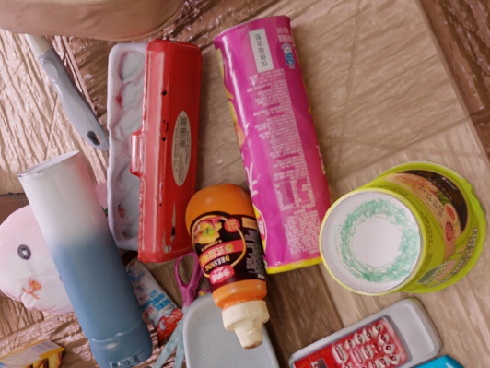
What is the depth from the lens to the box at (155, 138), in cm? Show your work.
Opposite edges: (156, 40), (148, 263)
Physical size across the line of sight ≈ 21.1 cm
Apparent size = √((156 - 148)² + (263 - 40)²) = 223 px
Focal length ≈ 850 px
Distance from the camera = focal length × physical size / apparent size = 850 × 21.1 / 223 = 80.4 cm
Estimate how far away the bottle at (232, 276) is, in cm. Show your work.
Opposite edges: (213, 185), (250, 348)
Physical size across the line of sight ≈ 15.0 cm
Apparent size = √((250 - 213)² + (348 - 185)²) = 167 px
Distance from the camera = focal length × physical size / apparent size = 850 × 15.0 / 167 = 76.3 cm
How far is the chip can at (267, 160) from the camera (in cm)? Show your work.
Opposite edges: (249, 21), (306, 267)
Physical size across the line of sight ≈ 21.8 cm
Apparent size = √((306 - 249)² + (267 - 21)²) = 253 px
Distance from the camera = focal length × physical size / apparent size = 850 × 21.8 / 253 = 73.2 cm
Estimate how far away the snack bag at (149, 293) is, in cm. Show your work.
Opposite edges: (128, 252), (172, 334)
Physical size across the line of sight ≈ 9.5 cm
Apparent size = √((172 - 128)² + (334 - 252)²) = 93 px
Distance from the camera = focal length × physical size / apparent size = 850 × 9.5 / 93 = 86.8 cm
